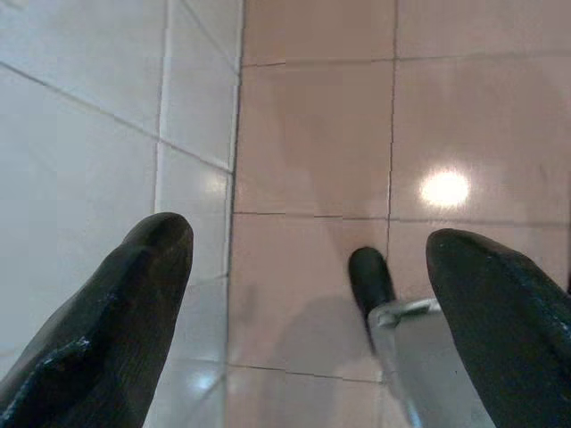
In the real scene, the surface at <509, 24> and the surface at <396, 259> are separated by 0.456 metres, point to point.
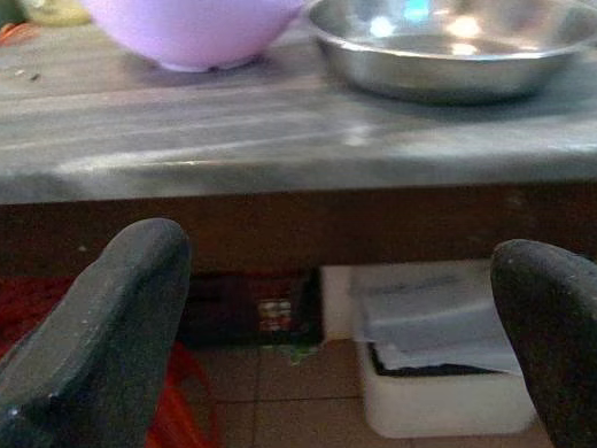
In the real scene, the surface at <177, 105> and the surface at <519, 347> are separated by 0.190 metres, point to point.
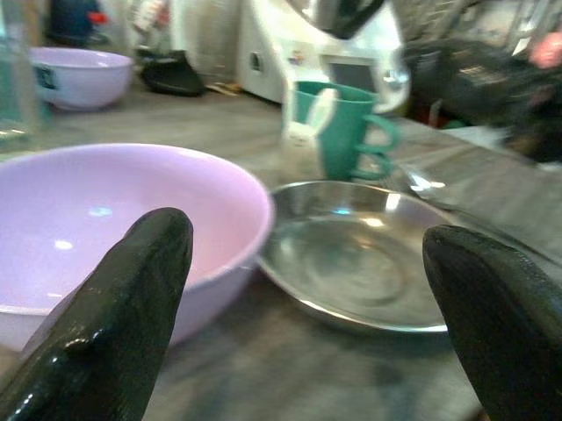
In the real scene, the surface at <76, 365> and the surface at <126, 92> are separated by 0.611 metres, point to point.
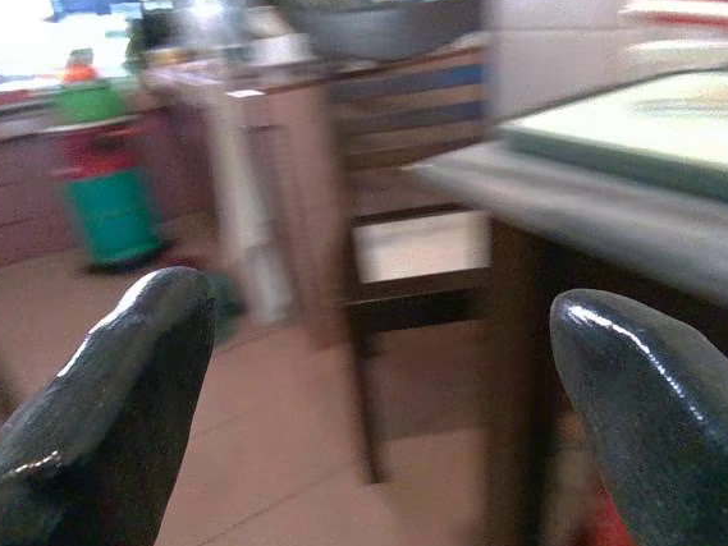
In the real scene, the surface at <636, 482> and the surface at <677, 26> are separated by 0.440 metres, point to point.
